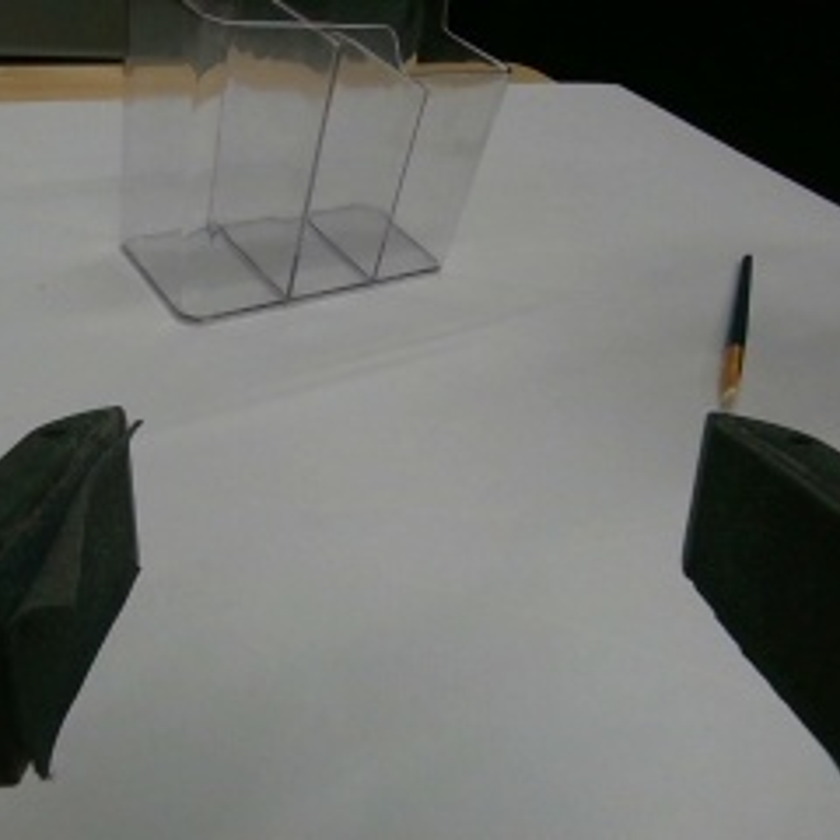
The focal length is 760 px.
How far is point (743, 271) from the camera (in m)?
0.391
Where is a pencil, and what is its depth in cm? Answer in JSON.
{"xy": [736, 348], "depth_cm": 32.2}
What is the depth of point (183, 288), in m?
0.256
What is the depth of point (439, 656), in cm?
18.7
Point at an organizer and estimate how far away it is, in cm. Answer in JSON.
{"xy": [313, 106], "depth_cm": 23.2}
